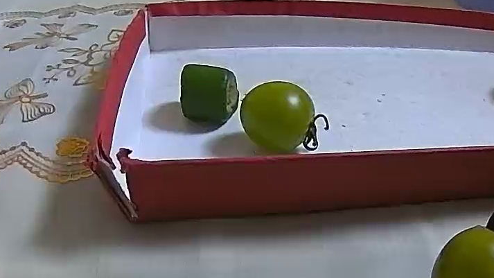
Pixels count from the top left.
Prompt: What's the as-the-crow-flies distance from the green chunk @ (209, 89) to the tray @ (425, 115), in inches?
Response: 5.0 inches

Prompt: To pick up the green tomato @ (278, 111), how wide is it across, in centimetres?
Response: 3.3 centimetres

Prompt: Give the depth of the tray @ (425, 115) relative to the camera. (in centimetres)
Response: 30.0 centimetres

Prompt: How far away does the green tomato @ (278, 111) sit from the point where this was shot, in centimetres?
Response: 23.8 centimetres

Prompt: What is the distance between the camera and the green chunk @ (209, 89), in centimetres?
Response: 25.5 centimetres

